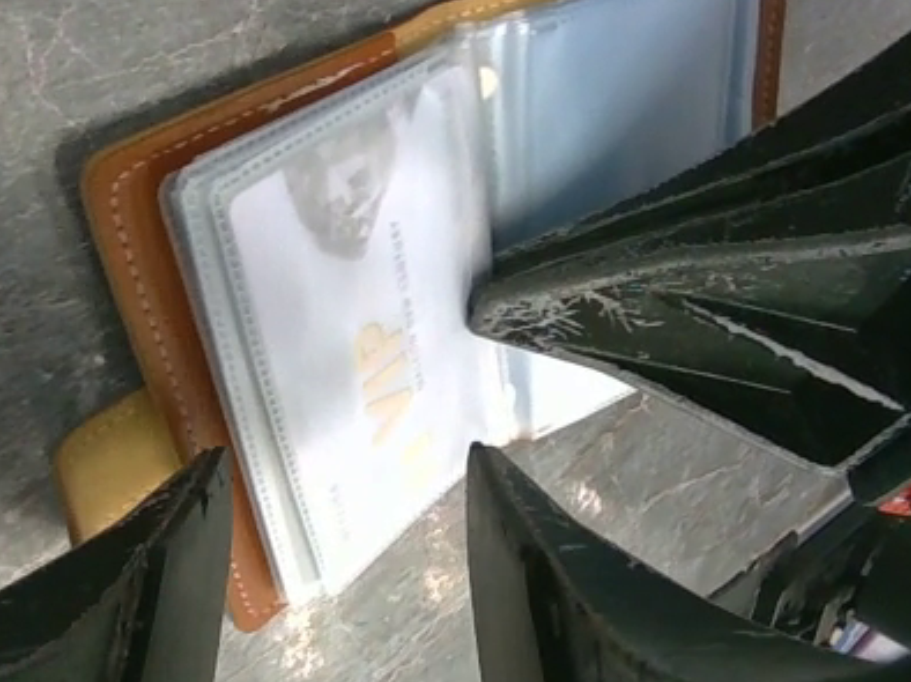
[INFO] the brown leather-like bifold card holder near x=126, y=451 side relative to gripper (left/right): left
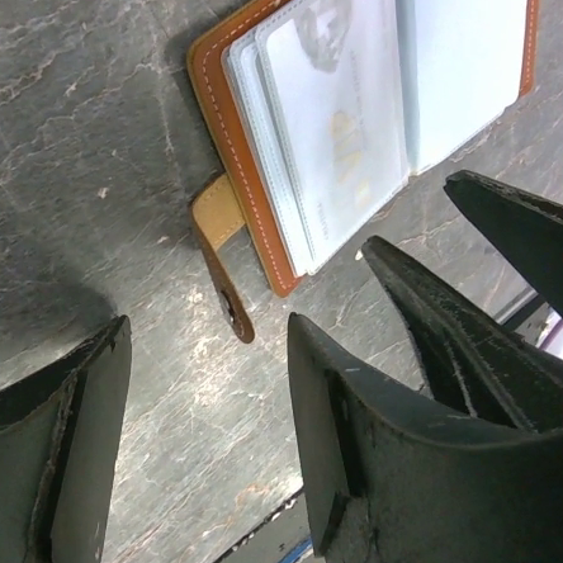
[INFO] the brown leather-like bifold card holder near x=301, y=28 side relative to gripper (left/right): right
